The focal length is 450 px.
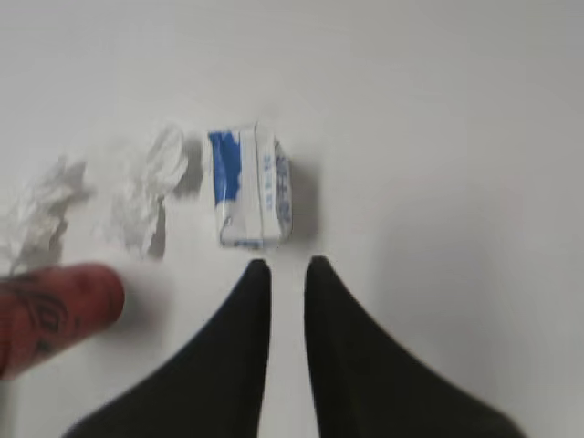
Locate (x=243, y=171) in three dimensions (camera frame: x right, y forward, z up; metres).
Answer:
(-0.027, 0.237, 0.017)

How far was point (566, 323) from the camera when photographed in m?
0.33

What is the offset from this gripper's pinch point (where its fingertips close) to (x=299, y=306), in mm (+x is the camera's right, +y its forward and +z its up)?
(5, 209, -51)

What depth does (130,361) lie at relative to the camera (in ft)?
1.08

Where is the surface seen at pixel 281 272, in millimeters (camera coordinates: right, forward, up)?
(-9, 332, -52)

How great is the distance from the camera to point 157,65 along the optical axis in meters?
0.34

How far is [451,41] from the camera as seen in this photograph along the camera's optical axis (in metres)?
0.34

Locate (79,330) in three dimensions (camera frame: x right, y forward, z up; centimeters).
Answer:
(-12.5, 26.5, -7.5)

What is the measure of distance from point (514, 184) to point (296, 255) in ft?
0.55

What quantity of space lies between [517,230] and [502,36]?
14.5cm

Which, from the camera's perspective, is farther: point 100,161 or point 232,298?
point 100,161

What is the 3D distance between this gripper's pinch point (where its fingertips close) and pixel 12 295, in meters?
0.17

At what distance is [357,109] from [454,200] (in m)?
0.10

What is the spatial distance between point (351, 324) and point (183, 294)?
0.27 m

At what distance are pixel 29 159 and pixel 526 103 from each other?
14.69 inches

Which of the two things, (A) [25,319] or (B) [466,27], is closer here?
(A) [25,319]

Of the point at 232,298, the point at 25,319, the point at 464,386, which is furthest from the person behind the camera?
the point at 464,386

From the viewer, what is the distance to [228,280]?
33.2 cm

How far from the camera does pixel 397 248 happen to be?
13.03 inches

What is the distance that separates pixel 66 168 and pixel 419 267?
269 mm

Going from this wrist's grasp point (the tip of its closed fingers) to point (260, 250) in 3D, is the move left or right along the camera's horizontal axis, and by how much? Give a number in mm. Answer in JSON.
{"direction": "left", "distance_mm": 24}

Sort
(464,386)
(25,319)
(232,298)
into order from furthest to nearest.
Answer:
1. (464,386)
2. (25,319)
3. (232,298)

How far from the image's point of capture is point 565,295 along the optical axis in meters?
0.33

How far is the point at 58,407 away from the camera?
1.083ft

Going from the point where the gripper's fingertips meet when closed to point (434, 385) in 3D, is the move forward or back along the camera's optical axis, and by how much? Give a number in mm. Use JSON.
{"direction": "back", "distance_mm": 54}

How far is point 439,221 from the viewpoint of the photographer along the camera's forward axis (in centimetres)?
33.1

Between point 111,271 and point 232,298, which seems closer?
point 232,298
